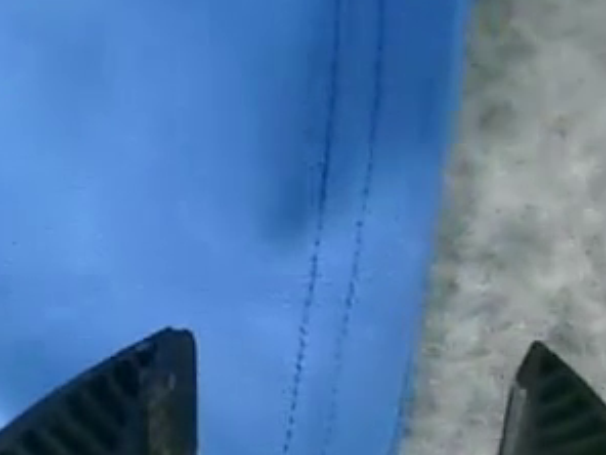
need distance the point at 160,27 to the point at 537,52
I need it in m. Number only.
0.050

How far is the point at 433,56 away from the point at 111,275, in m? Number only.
0.059

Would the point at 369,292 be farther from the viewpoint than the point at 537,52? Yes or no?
yes

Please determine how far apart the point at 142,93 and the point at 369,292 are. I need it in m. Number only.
0.047

